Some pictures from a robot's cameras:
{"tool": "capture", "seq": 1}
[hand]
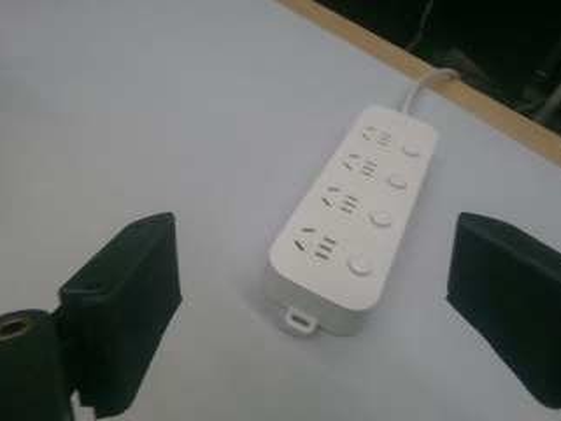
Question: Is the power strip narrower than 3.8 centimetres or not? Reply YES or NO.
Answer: NO

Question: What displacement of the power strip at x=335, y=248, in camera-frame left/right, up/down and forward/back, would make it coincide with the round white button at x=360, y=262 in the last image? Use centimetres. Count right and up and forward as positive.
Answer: [1.3, -0.7, -0.7]

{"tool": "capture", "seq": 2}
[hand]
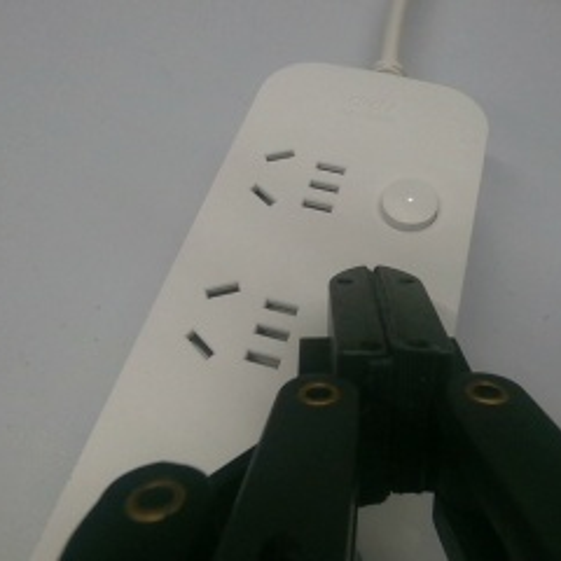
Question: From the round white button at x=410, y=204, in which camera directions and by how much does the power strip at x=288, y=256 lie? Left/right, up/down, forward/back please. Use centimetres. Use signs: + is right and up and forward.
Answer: [-3.0, -1.3, -0.6]

